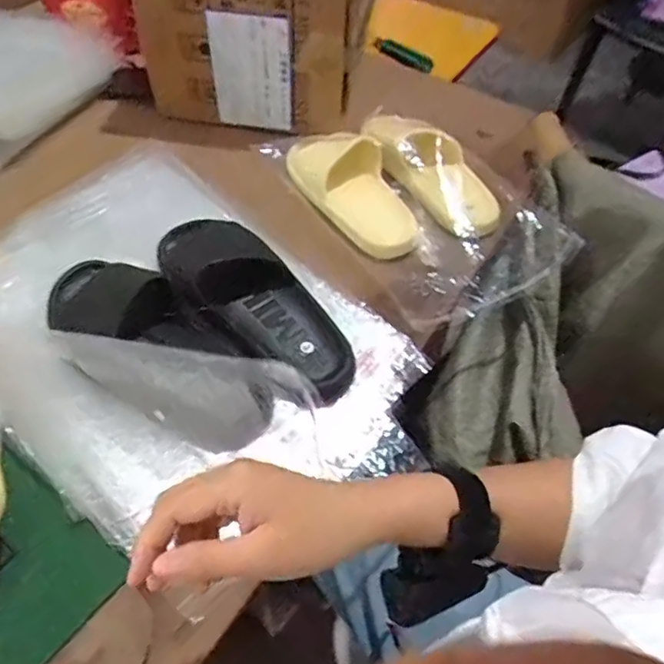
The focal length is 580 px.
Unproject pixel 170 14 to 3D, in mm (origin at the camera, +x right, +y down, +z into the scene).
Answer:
(-199, -392, 710)

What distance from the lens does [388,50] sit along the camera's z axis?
945mm

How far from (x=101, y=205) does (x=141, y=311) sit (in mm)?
195

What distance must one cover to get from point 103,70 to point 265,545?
2.621 feet

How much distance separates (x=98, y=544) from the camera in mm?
469

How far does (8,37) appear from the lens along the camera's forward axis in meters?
0.762

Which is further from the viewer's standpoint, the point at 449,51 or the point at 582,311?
the point at 449,51

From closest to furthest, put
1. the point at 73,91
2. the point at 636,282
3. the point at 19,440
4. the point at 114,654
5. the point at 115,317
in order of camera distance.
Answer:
the point at 114,654 → the point at 19,440 → the point at 115,317 → the point at 636,282 → the point at 73,91

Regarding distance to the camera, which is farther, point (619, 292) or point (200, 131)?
point (200, 131)

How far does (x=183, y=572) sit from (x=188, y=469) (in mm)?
224

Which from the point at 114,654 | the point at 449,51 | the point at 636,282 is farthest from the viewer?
the point at 449,51

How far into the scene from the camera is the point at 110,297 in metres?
0.572

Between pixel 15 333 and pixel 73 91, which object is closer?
pixel 15 333

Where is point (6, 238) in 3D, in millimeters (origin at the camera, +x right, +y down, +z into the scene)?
(-370, -106, 654)

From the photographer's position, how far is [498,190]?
70.1 cm

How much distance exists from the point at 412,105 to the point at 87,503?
0.763 metres

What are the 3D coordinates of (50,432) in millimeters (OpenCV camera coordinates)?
(-252, 90, 516)

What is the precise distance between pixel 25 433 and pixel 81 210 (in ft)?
0.951

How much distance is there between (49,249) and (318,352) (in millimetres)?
328

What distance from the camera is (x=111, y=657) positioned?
1.403 feet

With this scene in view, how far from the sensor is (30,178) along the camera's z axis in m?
0.713

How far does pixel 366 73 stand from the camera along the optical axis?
3.328ft

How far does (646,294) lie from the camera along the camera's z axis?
708 mm
